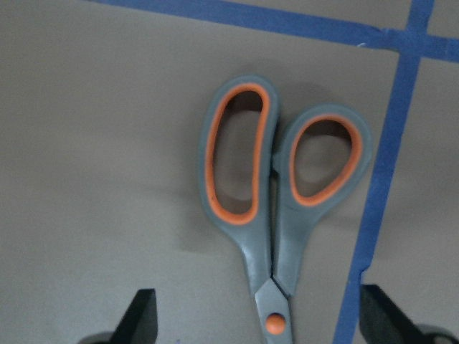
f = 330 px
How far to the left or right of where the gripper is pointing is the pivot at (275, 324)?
1.1 centimeters right
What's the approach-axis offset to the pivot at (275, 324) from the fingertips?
0.5 centimeters
